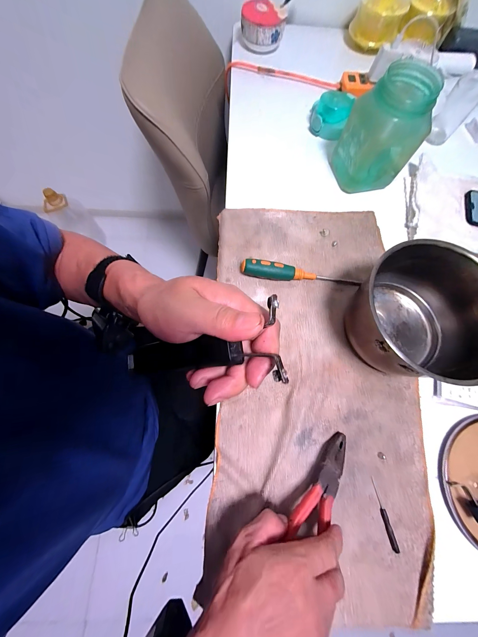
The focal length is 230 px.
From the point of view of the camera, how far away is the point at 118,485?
0.327 m

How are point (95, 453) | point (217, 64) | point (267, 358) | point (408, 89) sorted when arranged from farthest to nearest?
point (217, 64)
point (408, 89)
point (95, 453)
point (267, 358)

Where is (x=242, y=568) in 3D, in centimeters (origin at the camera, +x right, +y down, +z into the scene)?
(0.3, 23.0, 21.3)

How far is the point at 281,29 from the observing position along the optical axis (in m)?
0.521

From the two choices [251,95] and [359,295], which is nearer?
[359,295]

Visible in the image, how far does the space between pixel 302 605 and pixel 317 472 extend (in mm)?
120

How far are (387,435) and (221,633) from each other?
279 millimetres

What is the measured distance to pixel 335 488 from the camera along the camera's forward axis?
288 mm

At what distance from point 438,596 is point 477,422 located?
0.717 feet

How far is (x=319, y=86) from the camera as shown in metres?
0.518

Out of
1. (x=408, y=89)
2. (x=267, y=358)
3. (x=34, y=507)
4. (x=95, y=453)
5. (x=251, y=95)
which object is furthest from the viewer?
(x=251, y=95)

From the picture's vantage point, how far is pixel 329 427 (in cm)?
32.9

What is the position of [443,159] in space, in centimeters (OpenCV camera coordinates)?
(45.6, -35.4, 51.6)

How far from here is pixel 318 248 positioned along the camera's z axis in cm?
41.0

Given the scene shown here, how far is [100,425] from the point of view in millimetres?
285

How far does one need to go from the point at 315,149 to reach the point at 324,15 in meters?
0.489

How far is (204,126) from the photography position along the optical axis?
2.144 ft

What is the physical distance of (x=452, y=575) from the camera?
0.287 meters

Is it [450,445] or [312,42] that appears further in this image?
[312,42]

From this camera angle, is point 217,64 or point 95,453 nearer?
point 95,453

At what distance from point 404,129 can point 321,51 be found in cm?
61.8

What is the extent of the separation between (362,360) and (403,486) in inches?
6.67

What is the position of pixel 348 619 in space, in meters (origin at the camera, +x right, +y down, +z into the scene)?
(0.126, 0.347, 0.267)
